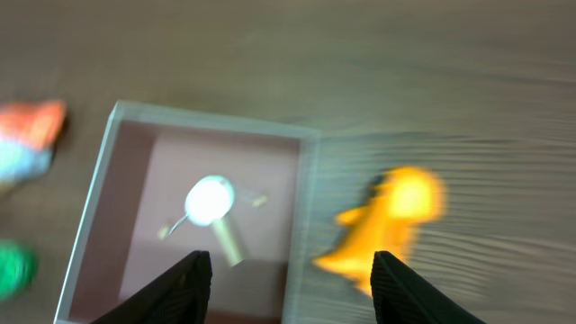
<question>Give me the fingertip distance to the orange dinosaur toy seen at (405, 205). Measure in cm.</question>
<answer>22.6</answer>
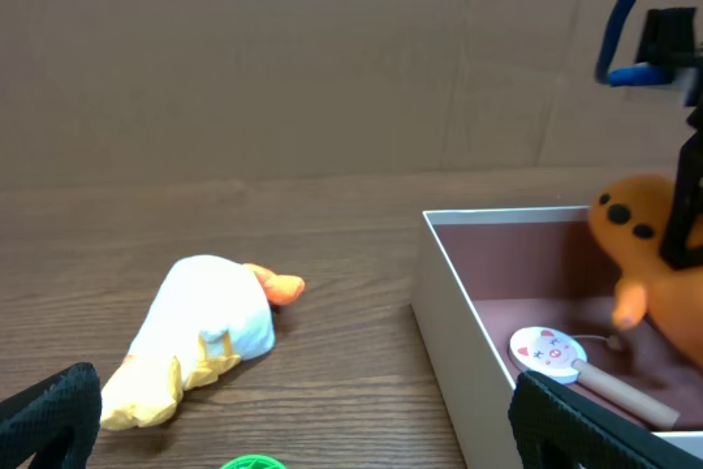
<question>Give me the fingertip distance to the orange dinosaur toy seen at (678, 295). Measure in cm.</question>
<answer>27.4</answer>
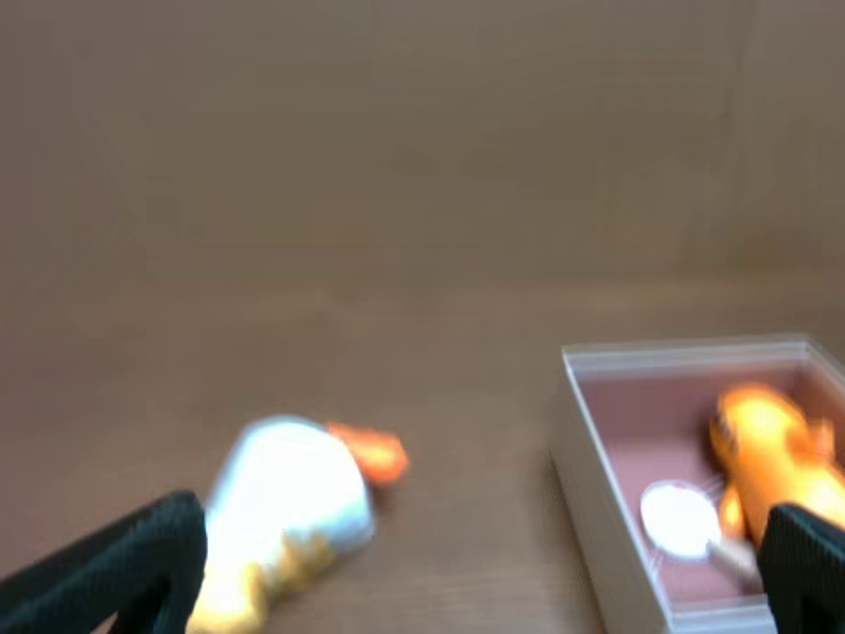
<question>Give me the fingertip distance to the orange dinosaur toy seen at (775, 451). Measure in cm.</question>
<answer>33.9</answer>
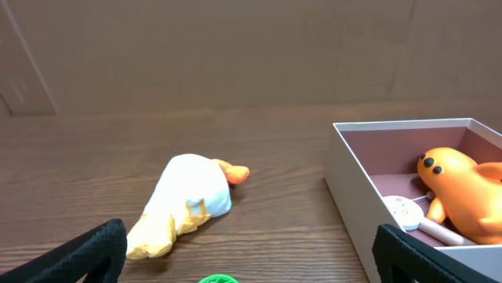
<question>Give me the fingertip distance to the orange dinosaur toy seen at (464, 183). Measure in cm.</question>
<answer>30.3</answer>
